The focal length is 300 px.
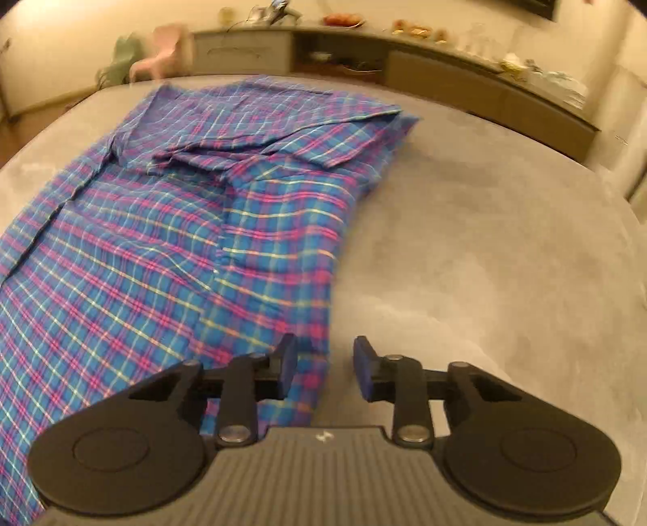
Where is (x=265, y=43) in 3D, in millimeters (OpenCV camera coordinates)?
(-342, -1266, 1232)

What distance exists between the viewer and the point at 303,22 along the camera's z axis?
1222mm

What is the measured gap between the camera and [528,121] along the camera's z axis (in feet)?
3.792

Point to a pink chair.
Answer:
(161, 60)

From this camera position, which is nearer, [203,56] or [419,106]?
[419,106]

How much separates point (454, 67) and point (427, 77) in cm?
15.1

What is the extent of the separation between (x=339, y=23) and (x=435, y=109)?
134.3 centimetres

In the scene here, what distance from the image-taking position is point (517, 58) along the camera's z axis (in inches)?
44.90

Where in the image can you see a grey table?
(485, 251)

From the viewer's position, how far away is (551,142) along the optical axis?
1182 millimetres

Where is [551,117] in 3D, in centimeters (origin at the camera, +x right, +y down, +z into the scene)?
(116.1, -84.6, 108.1)

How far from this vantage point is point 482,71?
1094 millimetres

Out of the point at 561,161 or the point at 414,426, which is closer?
the point at 414,426

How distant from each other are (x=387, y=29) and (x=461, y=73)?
0.578 meters

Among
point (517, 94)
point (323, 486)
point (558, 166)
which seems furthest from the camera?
point (517, 94)

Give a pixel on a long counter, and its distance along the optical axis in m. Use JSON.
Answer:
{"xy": [445, 77], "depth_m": 1.154}

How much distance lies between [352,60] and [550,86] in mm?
1186

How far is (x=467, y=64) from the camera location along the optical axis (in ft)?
3.604

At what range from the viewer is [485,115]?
1.231 meters

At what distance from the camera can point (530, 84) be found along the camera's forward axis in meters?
1.145
